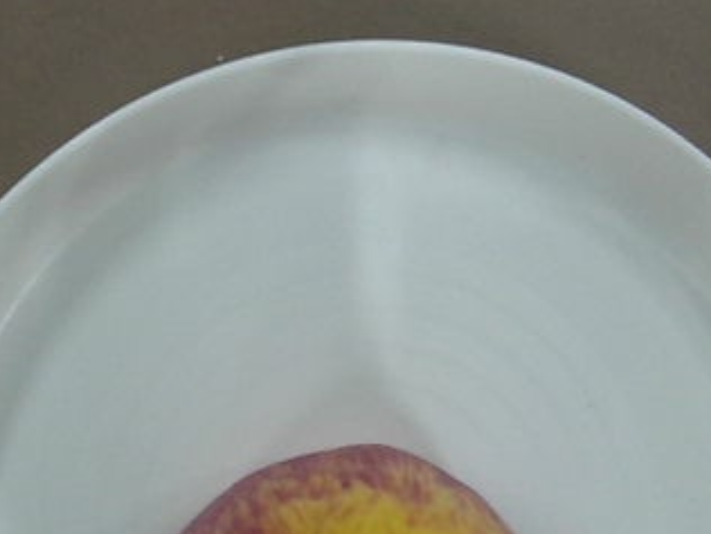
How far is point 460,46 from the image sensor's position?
0.198 m

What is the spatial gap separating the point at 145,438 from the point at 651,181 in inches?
4.02

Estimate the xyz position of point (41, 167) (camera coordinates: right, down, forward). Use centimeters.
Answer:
(-5.2, -1.6, 16.9)

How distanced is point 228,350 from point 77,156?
0.046m

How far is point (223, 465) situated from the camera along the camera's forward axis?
0.194m

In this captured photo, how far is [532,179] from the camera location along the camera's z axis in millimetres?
193

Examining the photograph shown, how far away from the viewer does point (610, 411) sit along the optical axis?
20.2 centimetres

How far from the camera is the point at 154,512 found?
19.2cm

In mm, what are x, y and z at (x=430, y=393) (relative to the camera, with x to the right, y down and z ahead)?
(14, 23, 198)

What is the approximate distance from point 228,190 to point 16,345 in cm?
4.6

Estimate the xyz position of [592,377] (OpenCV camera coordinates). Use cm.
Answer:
(4.4, 2.0, 20.1)

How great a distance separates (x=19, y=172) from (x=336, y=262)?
0.061 m

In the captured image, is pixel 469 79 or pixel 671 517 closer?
pixel 469 79

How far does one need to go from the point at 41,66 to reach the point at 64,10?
1.1 centimetres

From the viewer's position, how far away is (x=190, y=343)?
7.50 inches

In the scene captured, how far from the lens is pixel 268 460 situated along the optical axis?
19.5cm

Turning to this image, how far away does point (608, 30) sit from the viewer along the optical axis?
0.202m

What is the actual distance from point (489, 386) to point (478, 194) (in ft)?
0.118

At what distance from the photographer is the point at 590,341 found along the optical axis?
200 millimetres
